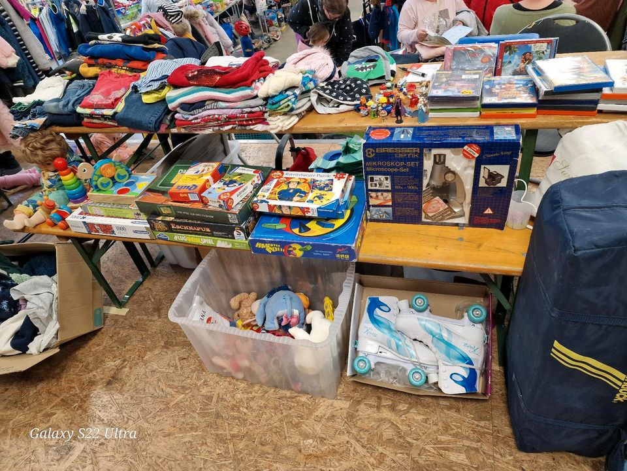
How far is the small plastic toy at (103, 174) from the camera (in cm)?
220.9
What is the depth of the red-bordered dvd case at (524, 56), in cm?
176.1
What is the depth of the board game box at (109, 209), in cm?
208.0
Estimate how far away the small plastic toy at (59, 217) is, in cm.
219.9
